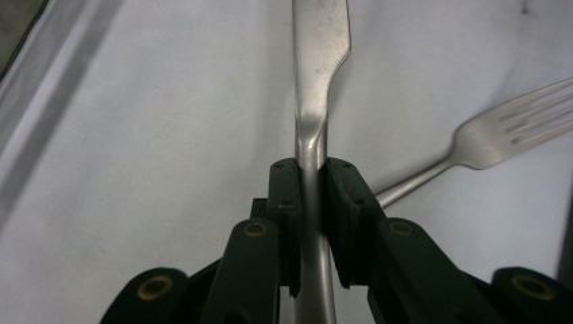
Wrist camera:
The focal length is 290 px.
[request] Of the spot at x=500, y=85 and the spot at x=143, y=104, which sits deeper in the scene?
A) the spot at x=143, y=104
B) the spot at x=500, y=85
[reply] B
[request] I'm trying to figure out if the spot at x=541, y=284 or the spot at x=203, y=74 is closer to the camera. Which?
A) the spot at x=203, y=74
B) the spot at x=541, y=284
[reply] B
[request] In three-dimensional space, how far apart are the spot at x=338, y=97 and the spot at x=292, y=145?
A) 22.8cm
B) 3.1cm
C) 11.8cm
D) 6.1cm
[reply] B
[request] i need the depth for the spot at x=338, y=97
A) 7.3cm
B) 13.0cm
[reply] B
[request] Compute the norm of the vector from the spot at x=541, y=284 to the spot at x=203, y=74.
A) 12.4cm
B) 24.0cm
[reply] A
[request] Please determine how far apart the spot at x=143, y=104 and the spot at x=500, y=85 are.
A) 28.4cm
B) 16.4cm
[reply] B
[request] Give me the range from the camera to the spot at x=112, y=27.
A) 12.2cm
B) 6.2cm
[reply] A
